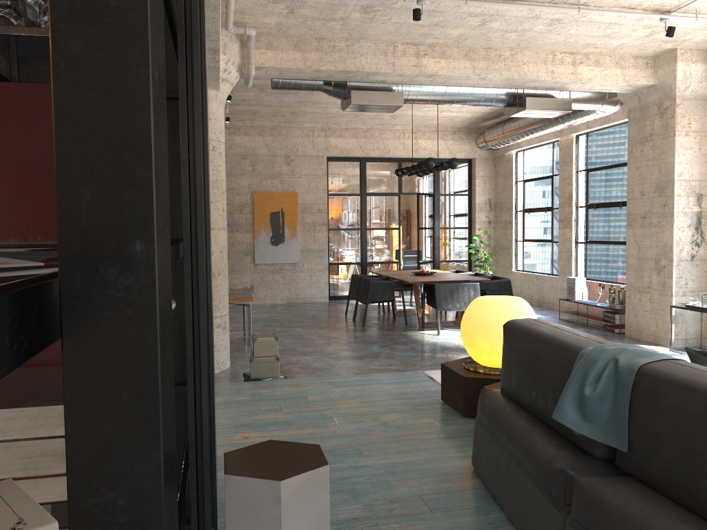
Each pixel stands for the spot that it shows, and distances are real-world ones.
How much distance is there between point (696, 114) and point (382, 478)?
23.2ft

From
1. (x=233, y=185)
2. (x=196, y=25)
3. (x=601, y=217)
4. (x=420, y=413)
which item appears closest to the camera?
(x=196, y=25)

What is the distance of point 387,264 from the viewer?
13.7 meters

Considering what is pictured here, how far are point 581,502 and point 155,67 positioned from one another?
1740mm

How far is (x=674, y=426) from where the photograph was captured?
152 cm

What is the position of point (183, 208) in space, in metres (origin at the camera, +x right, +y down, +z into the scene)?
(-0.33, -0.11, 1.18)

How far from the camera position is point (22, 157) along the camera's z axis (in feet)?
4.30

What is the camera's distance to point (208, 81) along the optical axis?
19.9ft

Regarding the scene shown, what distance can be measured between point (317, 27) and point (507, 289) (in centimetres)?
514

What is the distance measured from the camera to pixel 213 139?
6.52m

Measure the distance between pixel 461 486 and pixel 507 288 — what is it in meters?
7.38

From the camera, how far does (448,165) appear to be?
9544 mm

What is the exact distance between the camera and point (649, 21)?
638cm

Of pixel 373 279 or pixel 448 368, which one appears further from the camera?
pixel 373 279

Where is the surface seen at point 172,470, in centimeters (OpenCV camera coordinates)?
(-10, 11, 32)

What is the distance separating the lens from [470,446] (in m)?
3.01

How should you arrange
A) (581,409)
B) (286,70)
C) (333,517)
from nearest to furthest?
(581,409), (333,517), (286,70)

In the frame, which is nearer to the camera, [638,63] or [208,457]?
[208,457]

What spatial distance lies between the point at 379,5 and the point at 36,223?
17.1 ft

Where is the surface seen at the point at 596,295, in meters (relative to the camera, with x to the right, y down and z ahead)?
(4.05, 0.50, 10.18)

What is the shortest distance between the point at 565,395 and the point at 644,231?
7106 mm

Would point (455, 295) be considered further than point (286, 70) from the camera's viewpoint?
Yes

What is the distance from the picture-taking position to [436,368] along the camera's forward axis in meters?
6.70
